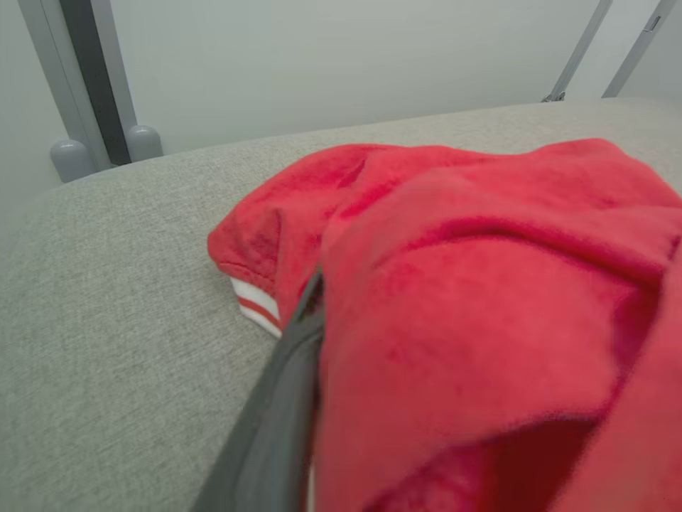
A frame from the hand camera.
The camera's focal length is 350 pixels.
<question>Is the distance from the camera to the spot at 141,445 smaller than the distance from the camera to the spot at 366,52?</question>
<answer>yes</answer>
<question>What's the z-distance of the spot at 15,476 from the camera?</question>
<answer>106 mm</answer>
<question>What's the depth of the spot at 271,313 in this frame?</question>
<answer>135 mm</answer>
